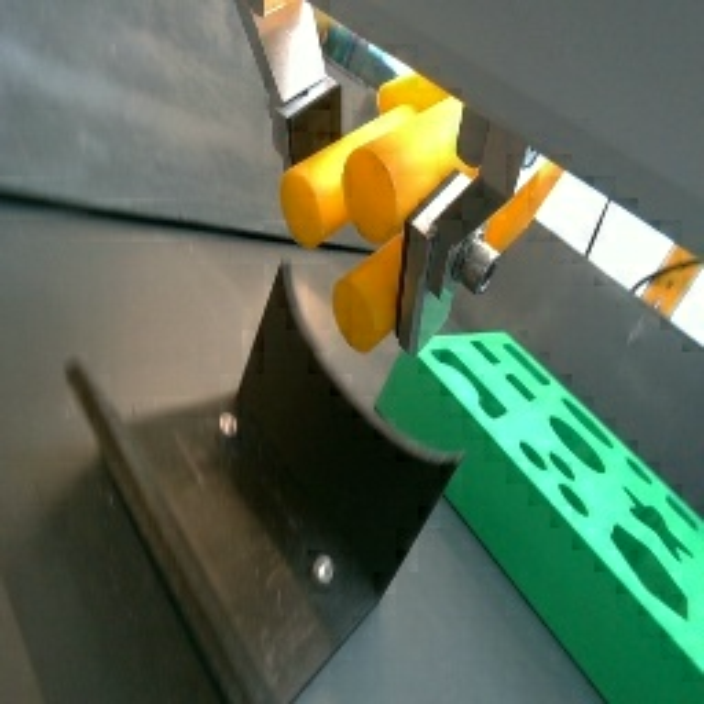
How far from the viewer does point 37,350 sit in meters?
0.21

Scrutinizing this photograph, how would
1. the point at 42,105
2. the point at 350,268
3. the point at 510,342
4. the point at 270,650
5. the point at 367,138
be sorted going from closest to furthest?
1. the point at 367,138
2. the point at 270,650
3. the point at 42,105
4. the point at 510,342
5. the point at 350,268

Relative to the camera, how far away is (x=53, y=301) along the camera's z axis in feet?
0.78

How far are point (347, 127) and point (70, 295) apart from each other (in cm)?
45.6

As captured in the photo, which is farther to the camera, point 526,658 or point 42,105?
point 42,105

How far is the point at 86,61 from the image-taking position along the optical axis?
32.2 cm

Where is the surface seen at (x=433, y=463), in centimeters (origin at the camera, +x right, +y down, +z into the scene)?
(3.9, 3.6, 18.6)

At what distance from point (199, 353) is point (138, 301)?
0.159 ft

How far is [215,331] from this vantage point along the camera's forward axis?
0.980 feet

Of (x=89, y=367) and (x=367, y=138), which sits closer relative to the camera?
(x=367, y=138)

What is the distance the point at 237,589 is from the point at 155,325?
0.15m

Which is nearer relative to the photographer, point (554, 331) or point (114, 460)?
point (114, 460)

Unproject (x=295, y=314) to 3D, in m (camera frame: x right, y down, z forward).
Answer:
(-0.026, -0.015, 0.227)

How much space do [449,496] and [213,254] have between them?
0.811 feet

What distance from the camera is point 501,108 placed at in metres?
0.07

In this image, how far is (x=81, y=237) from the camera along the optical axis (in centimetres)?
29.2

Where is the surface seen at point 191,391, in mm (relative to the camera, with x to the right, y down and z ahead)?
(-88, 17, 246)

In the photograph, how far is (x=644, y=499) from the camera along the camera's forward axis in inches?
13.72

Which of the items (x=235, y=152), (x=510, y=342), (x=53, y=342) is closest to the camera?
(x=53, y=342)

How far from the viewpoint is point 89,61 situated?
0.32 metres

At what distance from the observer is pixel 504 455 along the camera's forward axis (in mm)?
277

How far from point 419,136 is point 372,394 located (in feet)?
0.81

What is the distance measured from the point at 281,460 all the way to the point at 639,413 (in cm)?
46.9
